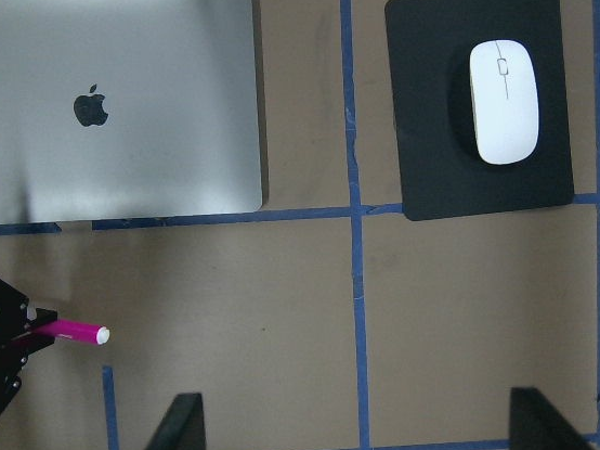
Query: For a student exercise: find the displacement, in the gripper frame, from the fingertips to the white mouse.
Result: 150mm to the right / 153mm up / 301mm forward.
